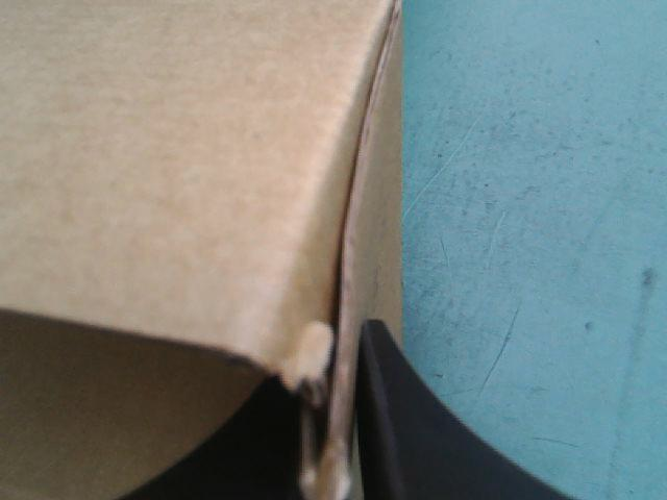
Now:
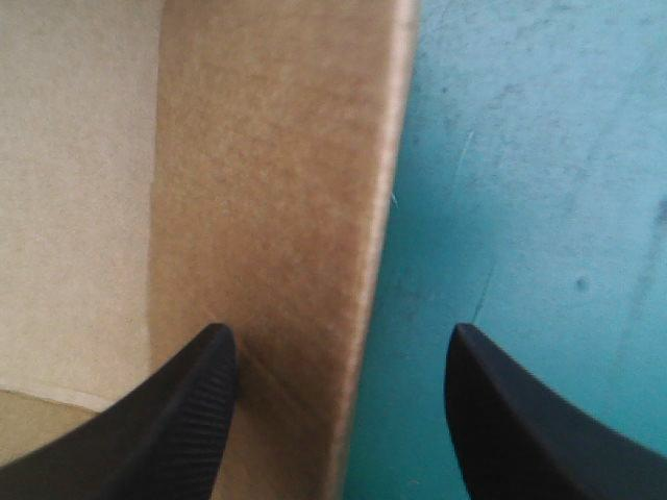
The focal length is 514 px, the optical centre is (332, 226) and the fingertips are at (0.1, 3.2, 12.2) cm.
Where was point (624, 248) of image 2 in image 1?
[620, 303]
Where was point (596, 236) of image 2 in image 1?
[598, 292]
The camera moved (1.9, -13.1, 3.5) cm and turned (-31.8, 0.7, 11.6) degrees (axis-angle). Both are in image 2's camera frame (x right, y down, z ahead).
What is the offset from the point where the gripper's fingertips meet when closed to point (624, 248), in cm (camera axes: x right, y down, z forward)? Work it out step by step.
Match in image 1: (620, 303)
Lens distortion: small
Without the rotation = (620, 303) rotated by (31.8, -0.7, -11.6) degrees = (622, -62)
Disparity in y = -62 − 248 = -310 px
Pixels from centre = -62 − 226 = -288 px
Depth = (focal length × move down − pixels from centre × move ahead) ÷ disparity = (514 × (-13.1) − (-288) × 3.5) ÷ (-310) = (-6733.4 − (-1008)) ÷ (-310) = -5725.4 ÷ (-310) = 18.5 cm
Right of the camera = (x − centre x) × depth ÷ focal length = (624 − 332) × 18.5 ÷ 514 = 10.5 cm
Down from the camera = (y − centre y) × depth ÷ focal length = (248 − 226) × 18.5 ÷ 514 = 0.8 cm
Offset = (right, down, depth) − fingertips = (10.5, 0.8, 18.5) − (0.1, 3.2, 12.2) = (10.4, -2.4, 6.3) cm
Between the fingers? no
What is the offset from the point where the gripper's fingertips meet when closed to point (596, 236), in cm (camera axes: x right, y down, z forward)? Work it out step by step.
Match in image 1: (598, 292)
Lens distortion: small
Without the rotation = (598, 292) rotated by (31.8, -0.7, -11.6) degrees = (599, -70)
Disparity in y = -70 − 236 = -306 px
Pixels from centre = -70 − 226 = -296 px
Depth = (focal length × move down − pixels from centre × move ahead) ÷ disparity = (514 × (-13.1) − (-296) × 3.5) ÷ (-306) = (-6733.4 − (-1036)) ÷ (-306) = -5697.4 ÷ (-306) = 18.6 cm
Right of the camera = (x − centre x) × depth ÷ focal length = (596 − 332) × 18.6 ÷ 514 = 9.6 cm
Down from the camera = (y − centre y) × depth ÷ focal length = (236 − 226) × 18.6 ÷ 514 = 0.4 cm
Offset = (right, down, depth) − fingertips = (9.6, 0.4, 18.6) − (0.1, 3.2, 12.2) = (9.5, -2.8, 6.4) cm
Between the fingers? no
